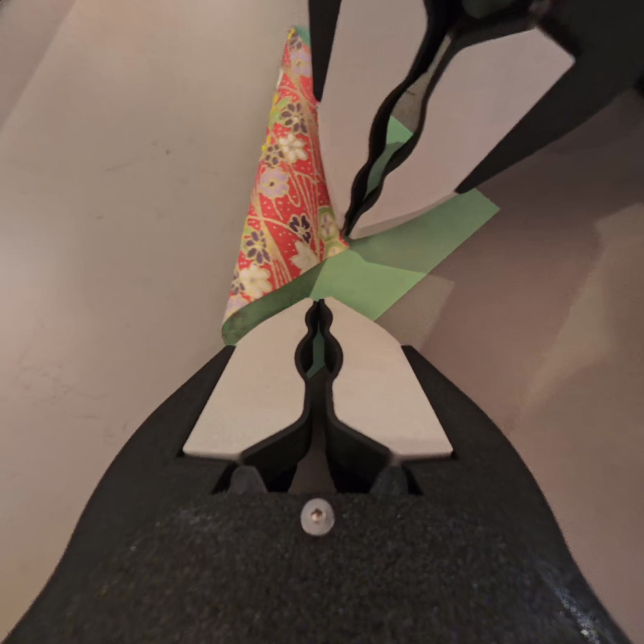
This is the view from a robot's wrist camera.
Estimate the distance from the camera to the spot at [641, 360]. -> Somewhere near 5.1 inches.
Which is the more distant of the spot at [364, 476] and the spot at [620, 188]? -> The spot at [620, 188] is the farther one.
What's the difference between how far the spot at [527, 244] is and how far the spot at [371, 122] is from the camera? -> 1.8 inches behind.
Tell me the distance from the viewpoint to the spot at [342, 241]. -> I'd estimate 5.8 inches.
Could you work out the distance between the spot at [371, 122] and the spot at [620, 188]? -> About 5.6 inches.
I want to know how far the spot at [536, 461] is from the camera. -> Its depth is about 5.0 inches.
